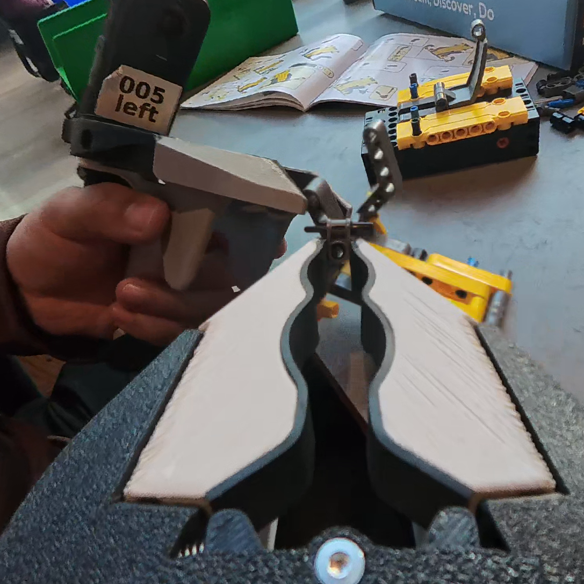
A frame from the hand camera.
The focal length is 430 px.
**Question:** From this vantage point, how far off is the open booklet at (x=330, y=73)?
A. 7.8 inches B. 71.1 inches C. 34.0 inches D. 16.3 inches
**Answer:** D

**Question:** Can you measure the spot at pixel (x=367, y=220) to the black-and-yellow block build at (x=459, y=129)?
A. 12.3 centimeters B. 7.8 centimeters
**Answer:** A

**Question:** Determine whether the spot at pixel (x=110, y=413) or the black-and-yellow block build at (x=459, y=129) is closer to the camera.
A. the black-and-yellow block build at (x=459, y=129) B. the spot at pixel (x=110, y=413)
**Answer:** B

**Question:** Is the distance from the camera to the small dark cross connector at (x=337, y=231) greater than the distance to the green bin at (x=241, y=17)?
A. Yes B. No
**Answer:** B

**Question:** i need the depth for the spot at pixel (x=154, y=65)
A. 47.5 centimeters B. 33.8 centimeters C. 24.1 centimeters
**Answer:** C

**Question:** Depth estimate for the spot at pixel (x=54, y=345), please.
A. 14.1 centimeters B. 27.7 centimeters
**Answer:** B

